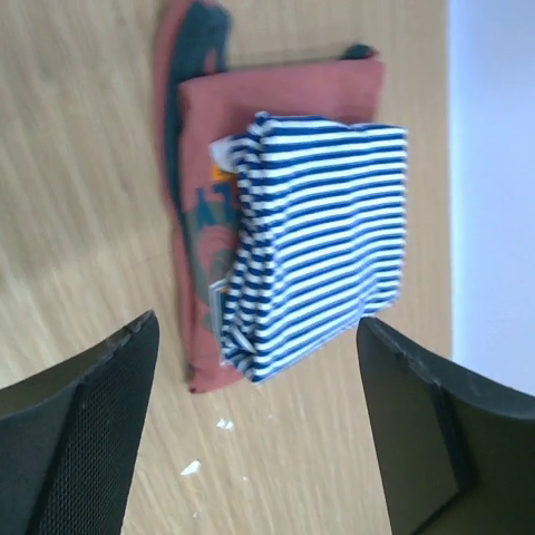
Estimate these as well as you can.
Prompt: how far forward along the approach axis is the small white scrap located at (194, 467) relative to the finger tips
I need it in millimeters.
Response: 21 mm

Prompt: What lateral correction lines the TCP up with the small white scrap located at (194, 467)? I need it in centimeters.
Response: 5.8 cm to the left

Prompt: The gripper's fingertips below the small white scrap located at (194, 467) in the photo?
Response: no

